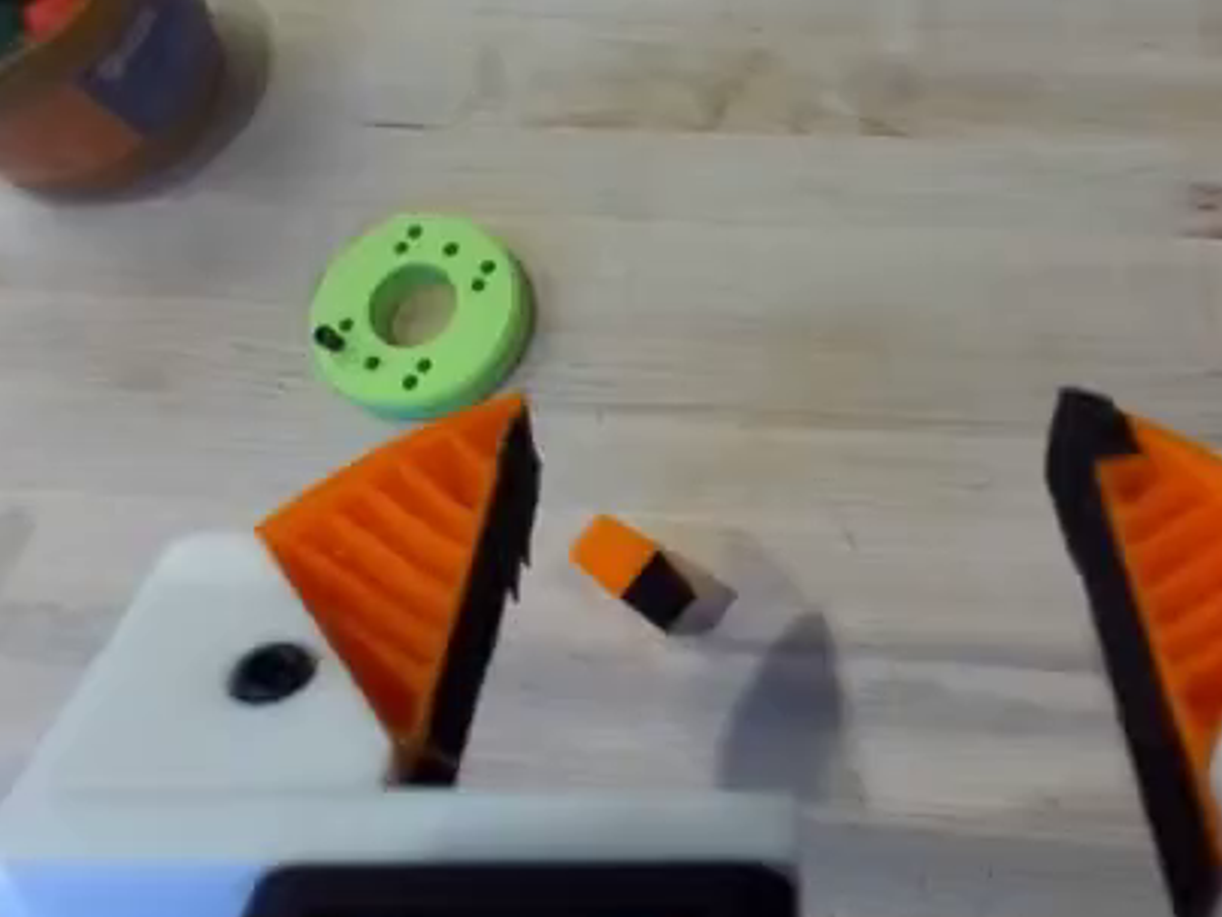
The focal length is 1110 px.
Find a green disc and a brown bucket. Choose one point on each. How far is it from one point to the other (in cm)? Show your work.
Green disc: at (415, 258), depth: about 46.3 cm
Brown bucket: at (80, 116), depth: about 45.6 cm
Difference across the image: about 14.9 cm
Depth difference = 46.3 - 45.6 = 0.7 cm
Distance = sqrt(difference across the image^2 + depth difference^2) = sqrt(14.9^2 + 0.7^2) = 14.9 cm
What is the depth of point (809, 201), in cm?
48.0
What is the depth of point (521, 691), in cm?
41.4
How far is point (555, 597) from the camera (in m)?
0.426
